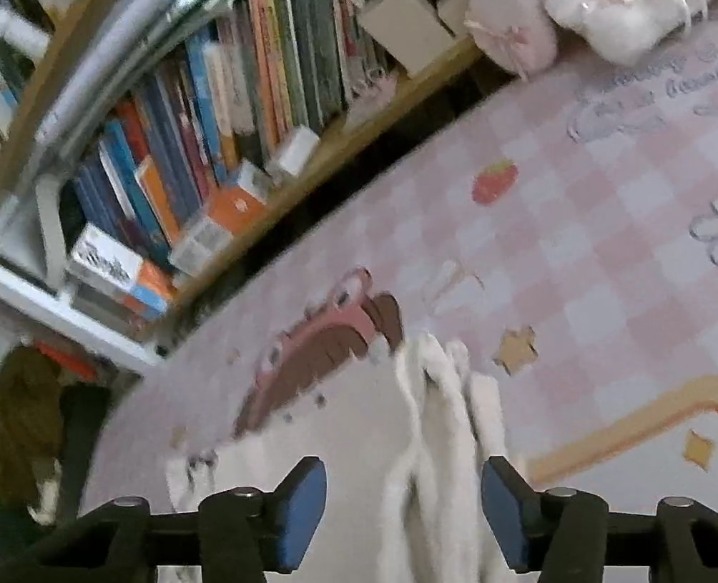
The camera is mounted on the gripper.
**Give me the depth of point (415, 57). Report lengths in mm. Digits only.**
432

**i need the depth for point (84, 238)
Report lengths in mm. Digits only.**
588

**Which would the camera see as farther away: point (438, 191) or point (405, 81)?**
point (405, 81)

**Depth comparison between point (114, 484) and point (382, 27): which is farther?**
point (114, 484)

